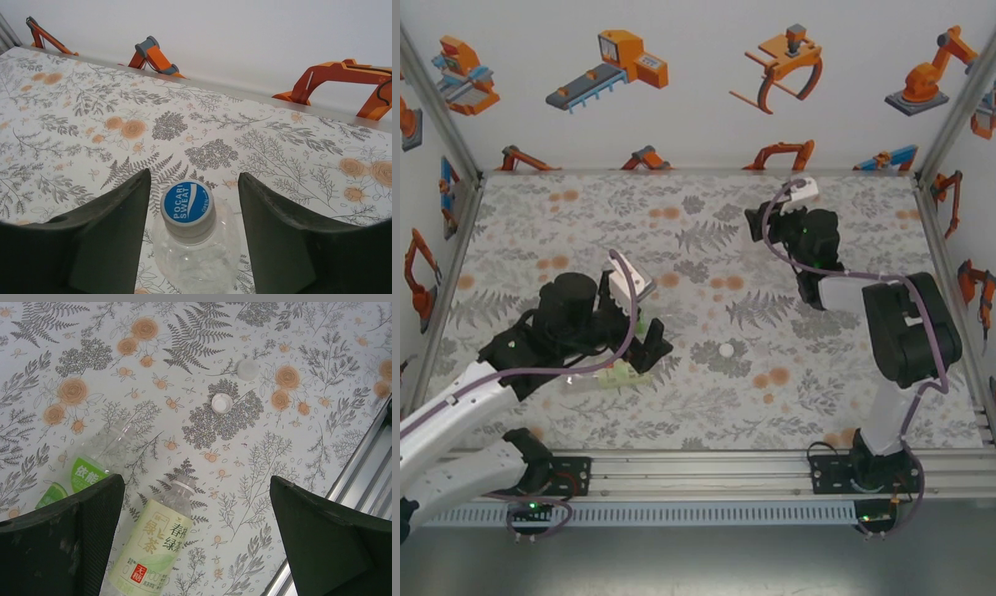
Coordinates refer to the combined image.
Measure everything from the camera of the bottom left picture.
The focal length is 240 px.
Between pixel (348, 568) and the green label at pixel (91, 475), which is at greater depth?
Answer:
the green label at pixel (91, 475)
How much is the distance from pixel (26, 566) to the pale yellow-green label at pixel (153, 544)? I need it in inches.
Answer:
8.0 in
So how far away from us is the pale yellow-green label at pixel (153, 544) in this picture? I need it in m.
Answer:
0.259 m
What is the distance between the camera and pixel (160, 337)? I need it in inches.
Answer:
14.7 in
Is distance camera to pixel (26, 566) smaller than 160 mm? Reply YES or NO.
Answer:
YES
